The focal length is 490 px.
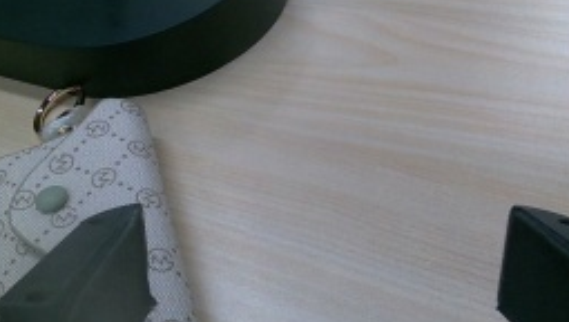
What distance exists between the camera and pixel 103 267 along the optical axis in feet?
0.24

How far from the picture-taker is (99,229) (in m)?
0.09

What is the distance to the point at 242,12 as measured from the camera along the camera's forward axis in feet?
0.72

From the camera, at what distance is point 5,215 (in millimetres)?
163

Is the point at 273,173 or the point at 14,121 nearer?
the point at 273,173

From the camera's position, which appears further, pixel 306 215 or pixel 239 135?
pixel 239 135

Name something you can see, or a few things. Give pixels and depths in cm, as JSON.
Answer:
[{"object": "pouch", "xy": [92, 191], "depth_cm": 15.8}]

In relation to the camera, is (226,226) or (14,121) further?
(14,121)

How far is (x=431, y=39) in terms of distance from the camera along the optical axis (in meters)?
0.22

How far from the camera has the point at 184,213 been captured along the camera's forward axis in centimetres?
18.0

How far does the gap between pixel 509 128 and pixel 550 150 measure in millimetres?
16

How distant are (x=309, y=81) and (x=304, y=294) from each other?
98mm

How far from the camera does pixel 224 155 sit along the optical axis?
195 millimetres

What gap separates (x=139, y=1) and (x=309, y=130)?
13.6cm

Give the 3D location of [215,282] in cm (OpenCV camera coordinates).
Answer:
(-2.3, 4.1, 16.1)

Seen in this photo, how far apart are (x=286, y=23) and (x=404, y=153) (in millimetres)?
97

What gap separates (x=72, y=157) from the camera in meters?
0.17

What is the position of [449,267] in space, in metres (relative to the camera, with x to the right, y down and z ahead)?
(0.053, 0.034, 0.152)
